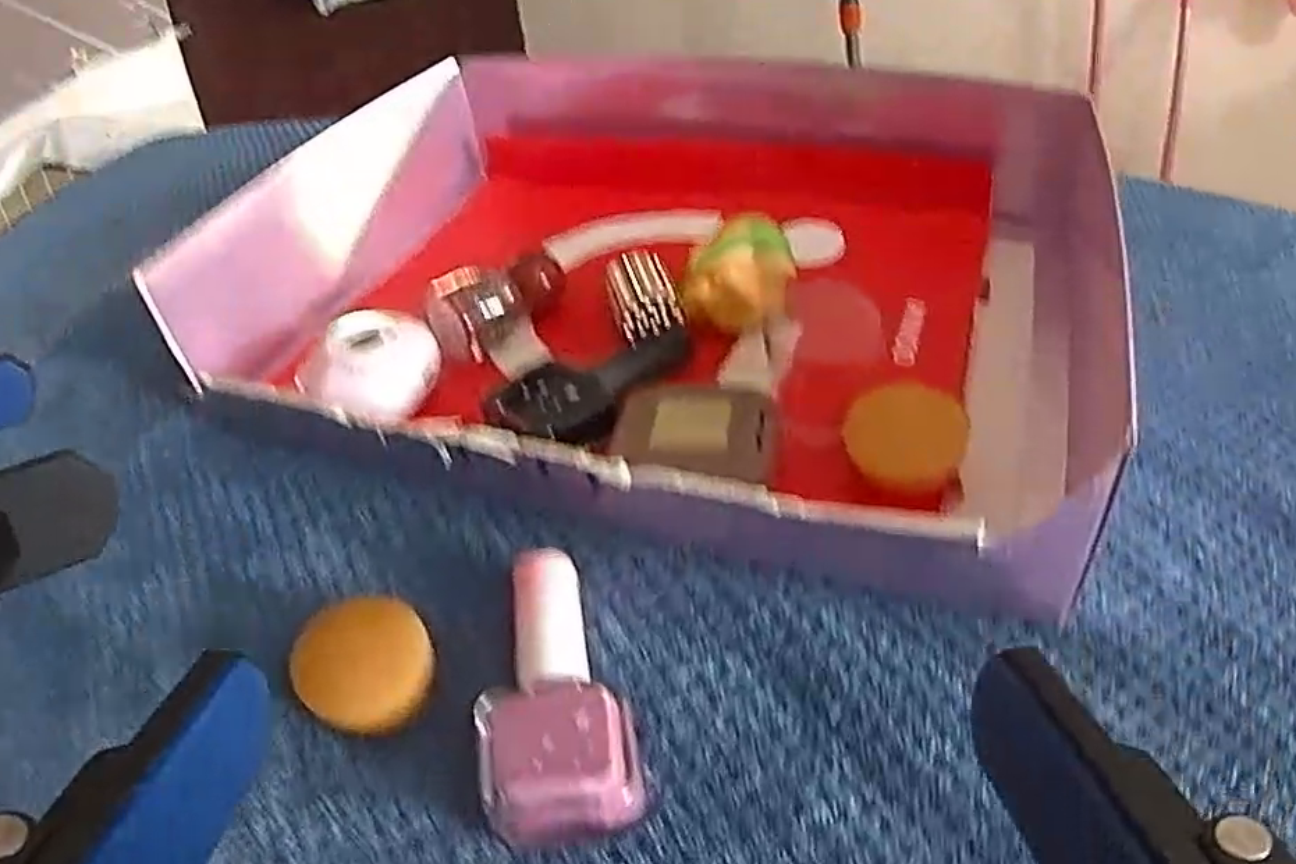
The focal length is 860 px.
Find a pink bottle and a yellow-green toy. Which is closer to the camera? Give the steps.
Pink bottle: at (561, 735), depth ~ 17.9 cm
Yellow-green toy: at (738, 269), depth ~ 29.4 cm
Compare the depths: 17.9 < 29.4
Closer: pink bottle
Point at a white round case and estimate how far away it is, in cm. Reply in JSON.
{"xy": [380, 363], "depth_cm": 28.4}
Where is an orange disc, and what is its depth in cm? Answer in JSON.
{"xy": [362, 661], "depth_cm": 20.3}
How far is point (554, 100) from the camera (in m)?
0.41
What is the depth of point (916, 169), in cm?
34.7
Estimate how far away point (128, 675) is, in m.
0.22
